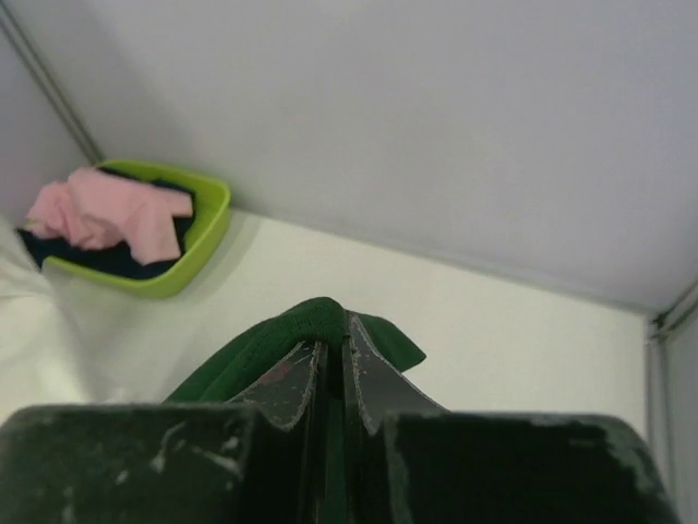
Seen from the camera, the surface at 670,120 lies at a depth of 19.4 in.
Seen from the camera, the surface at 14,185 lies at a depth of 32.9 in.
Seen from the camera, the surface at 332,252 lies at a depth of 32.1 in.
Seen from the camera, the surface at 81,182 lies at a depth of 31.1 in.
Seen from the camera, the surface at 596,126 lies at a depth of 20.8 in.
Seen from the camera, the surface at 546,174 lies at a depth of 23.7 in.
